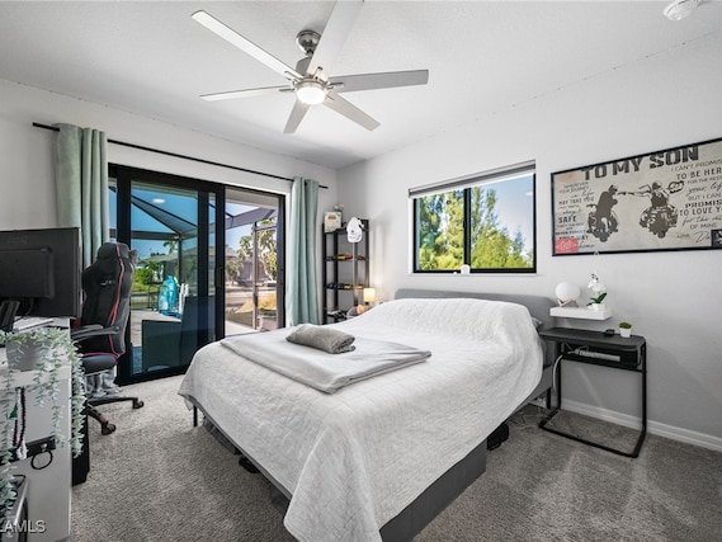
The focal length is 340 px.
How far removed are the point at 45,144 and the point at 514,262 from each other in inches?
168

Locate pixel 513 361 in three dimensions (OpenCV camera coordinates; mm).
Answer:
(962, 568, 2131)

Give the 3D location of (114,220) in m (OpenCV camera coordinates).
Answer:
(-2.39, -0.49, 3.32)

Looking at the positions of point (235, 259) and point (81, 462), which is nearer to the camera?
point (81, 462)

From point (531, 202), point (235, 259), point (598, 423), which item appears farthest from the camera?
point (235, 259)

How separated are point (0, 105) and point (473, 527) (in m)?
4.28

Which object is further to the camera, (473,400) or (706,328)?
(706,328)

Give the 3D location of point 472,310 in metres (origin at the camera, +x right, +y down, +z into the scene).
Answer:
(0.88, 0.31, 2.67)

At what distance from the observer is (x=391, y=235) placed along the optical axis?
420 cm

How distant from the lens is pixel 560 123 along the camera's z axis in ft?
9.15

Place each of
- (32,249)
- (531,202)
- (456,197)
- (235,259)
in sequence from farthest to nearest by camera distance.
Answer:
(235,259), (456,197), (531,202), (32,249)

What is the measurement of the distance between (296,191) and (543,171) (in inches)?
110

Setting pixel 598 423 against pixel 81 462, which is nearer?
pixel 81 462

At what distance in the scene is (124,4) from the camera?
1.95 m

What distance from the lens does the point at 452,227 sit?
148 inches

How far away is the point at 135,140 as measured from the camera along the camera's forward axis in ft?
10.8

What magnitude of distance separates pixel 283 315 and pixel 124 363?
71.9 inches

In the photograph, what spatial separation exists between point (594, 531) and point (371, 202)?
3721 millimetres

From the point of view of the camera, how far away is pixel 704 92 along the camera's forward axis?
2156mm

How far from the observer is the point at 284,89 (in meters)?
2.09

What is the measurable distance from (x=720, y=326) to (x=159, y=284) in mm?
4668

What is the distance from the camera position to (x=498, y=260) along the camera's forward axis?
3.37 m

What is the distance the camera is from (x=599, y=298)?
2409mm
